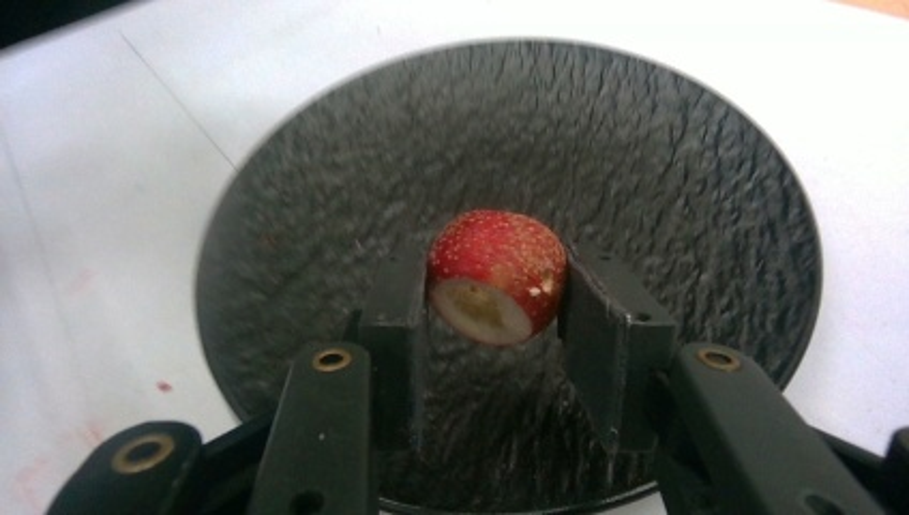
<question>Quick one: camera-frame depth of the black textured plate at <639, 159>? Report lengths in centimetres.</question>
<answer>18 cm</answer>
